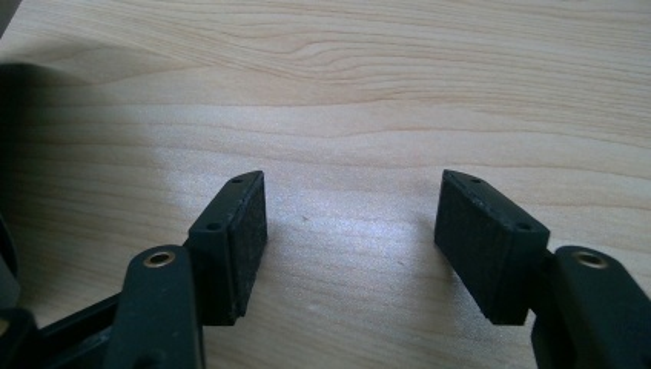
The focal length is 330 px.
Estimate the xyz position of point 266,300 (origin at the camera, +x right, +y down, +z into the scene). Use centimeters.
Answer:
(-1.6, 3.4, 9.8)

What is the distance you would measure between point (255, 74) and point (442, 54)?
0.278 ft

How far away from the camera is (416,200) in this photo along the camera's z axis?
0.374ft

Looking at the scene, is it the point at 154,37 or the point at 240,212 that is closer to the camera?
the point at 240,212

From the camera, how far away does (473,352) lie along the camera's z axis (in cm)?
9.1

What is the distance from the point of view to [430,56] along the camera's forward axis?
14.9 centimetres

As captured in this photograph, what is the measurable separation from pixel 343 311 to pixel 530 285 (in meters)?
0.050

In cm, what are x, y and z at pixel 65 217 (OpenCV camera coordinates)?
(-8.7, 1.1, 11.2)

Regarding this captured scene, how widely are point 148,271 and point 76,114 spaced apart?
10.9cm

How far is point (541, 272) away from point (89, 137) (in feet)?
0.498

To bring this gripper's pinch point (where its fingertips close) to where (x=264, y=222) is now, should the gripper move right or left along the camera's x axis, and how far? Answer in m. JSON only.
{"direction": "left", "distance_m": 0.027}

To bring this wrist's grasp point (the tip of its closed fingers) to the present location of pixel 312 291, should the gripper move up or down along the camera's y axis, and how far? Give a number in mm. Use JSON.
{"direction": "down", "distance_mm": 28}

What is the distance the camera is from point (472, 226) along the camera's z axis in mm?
75

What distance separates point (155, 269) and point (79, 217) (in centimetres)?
7.3

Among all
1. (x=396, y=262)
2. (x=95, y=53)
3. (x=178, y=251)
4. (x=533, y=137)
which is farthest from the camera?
(x=95, y=53)

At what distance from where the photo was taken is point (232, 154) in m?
0.124

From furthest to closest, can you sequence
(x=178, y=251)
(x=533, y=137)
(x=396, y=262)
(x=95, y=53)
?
(x=95, y=53)
(x=533, y=137)
(x=396, y=262)
(x=178, y=251)

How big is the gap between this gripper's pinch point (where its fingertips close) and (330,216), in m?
0.009

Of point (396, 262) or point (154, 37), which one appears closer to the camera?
point (396, 262)

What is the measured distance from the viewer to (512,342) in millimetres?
92

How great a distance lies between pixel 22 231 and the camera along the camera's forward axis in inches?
4.31

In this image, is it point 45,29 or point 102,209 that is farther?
point 45,29

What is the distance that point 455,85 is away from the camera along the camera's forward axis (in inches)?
5.53

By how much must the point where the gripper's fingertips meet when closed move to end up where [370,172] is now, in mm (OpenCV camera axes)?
(9, -8, 9)

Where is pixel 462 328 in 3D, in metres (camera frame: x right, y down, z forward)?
(0.040, 0.041, 0.094)

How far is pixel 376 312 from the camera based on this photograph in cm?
9.6

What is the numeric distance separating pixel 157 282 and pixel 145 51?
0.132m
